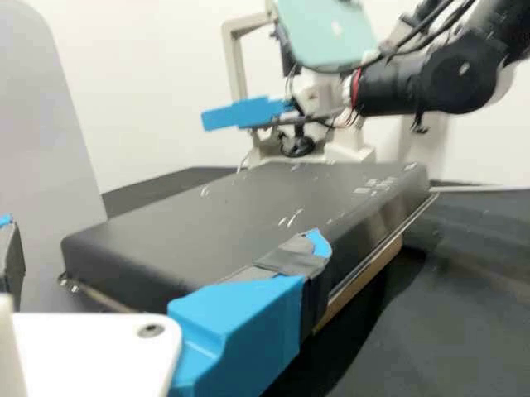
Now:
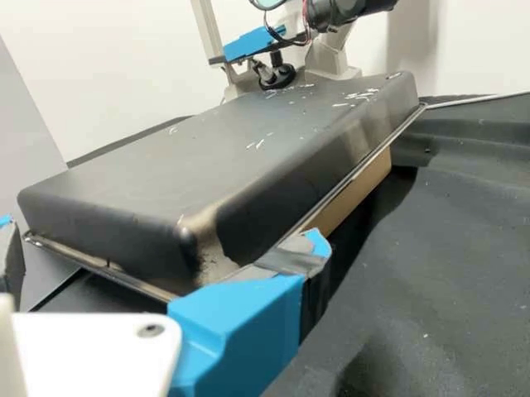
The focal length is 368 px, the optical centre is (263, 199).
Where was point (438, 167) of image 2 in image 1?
[445, 252]
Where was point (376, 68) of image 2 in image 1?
[389, 147]
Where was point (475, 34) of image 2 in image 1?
[483, 129]
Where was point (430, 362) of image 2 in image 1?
out of view
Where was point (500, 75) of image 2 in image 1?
[504, 169]
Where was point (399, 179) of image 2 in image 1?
[407, 259]
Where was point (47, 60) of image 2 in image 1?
[84, 103]
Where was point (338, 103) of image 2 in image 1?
[360, 188]
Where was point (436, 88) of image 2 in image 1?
[442, 173]
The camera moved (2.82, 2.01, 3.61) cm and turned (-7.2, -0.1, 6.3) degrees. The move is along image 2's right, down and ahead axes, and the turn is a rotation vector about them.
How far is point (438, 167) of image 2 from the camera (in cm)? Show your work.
In image 1: (445, 252)
Lens distortion: small
With the camera's turn undone = (445, 252) rotated by (7.2, 0.1, -6.3) degrees = (447, 185)
Parallax in y = 185 - 167 = 18 px
Pixels from centre = 185 - 199 = -14 px
Depth = (focal length · move down - pixels from centre · move ahead) / parallax = (368 · 2.01 - (-14) · 3.61) / 18 = (739.68 - (-50.54)) / 18 = 790.22 / 18 = 43.9 cm
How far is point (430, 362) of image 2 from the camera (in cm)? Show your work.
In image 1: out of view, so can't triangulate
Depth by eye ≈ 21.9 cm
